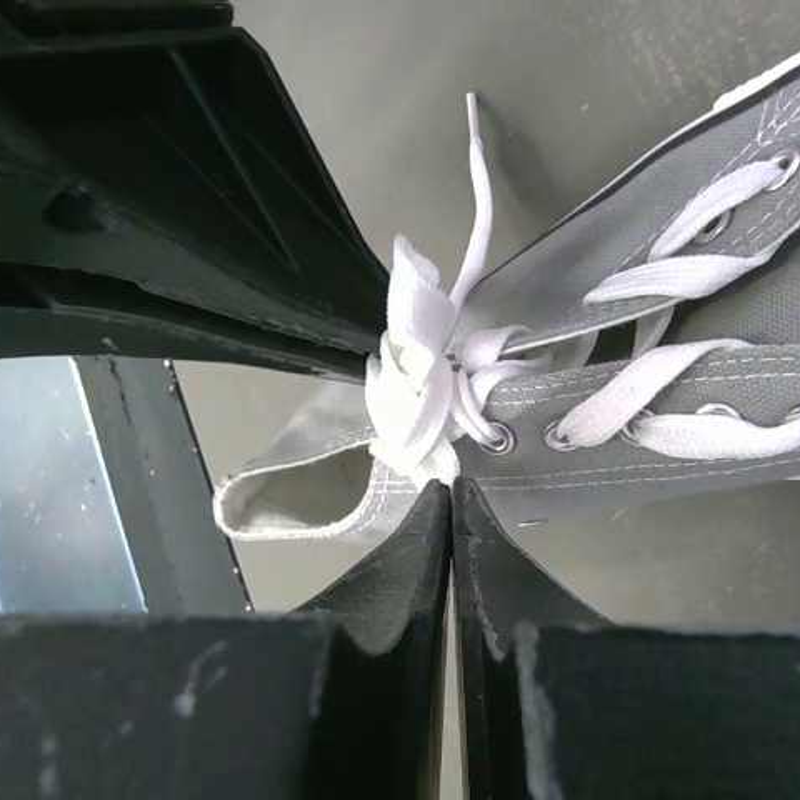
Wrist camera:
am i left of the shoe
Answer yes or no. Yes
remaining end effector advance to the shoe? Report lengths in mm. The gripper's remaining advance to be level with the shoe is 15 mm.
